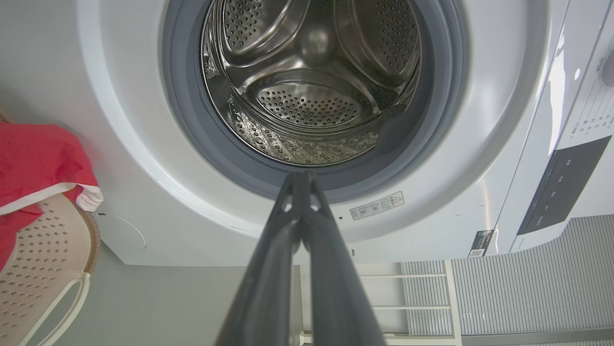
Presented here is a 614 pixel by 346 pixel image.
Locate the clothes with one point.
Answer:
[24, 161]

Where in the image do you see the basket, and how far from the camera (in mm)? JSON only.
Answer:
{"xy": [45, 242], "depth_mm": 351}

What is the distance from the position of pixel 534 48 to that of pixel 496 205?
20.9 cm

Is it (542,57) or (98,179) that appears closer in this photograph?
(542,57)

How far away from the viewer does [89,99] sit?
29.1 cm

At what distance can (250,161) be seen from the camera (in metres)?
0.397

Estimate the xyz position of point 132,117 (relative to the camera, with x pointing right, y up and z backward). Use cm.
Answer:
(-23.4, 7.5, -32.3)

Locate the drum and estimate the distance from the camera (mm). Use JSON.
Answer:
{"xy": [312, 75], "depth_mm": 647}

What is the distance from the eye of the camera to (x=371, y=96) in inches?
26.15

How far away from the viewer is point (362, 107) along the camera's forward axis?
0.690 meters

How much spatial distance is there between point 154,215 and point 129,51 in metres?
0.260

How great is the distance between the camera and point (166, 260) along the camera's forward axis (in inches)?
19.76

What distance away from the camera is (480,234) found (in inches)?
14.96

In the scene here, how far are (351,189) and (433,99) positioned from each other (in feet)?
0.524

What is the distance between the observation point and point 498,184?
323mm

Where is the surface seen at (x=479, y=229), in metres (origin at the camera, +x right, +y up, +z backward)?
(0.262, -0.086, -0.373)

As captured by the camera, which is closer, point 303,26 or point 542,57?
point 542,57

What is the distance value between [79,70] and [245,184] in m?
0.242

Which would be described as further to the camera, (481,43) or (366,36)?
(366,36)

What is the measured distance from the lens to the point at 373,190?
0.365 meters
